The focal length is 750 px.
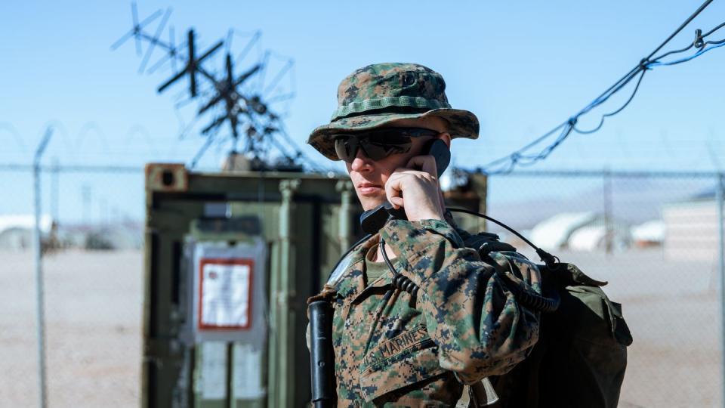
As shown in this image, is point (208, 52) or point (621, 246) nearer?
point (208, 52)

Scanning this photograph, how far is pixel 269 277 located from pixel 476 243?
3118 millimetres

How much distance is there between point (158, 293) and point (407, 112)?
3303 millimetres

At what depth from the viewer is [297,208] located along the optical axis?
487 centimetres

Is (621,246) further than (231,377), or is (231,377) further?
(621,246)

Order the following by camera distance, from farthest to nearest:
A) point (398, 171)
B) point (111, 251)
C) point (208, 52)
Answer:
point (111, 251) → point (208, 52) → point (398, 171)

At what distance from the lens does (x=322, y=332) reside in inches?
80.2

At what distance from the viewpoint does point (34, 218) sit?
6.18m

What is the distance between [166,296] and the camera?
476 cm

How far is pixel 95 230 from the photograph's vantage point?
4566 cm

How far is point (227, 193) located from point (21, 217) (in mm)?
41458

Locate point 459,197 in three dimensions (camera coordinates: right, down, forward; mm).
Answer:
(645, -43, 4965)

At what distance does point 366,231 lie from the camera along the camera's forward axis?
202cm

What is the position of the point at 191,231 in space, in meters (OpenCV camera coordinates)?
(-1.10, 0.18, 4.79)

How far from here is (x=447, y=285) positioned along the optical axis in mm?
1573

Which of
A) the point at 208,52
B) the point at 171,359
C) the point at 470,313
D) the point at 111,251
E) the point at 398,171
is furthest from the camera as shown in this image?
the point at 111,251

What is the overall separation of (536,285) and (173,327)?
11.5 feet

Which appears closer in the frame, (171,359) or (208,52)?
(171,359)

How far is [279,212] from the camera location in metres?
4.86

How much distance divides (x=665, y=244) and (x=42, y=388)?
83.9 ft

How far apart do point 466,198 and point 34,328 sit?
897 cm

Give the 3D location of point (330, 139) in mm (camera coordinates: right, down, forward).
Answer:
(-90, -182, 2100)

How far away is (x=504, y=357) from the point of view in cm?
153
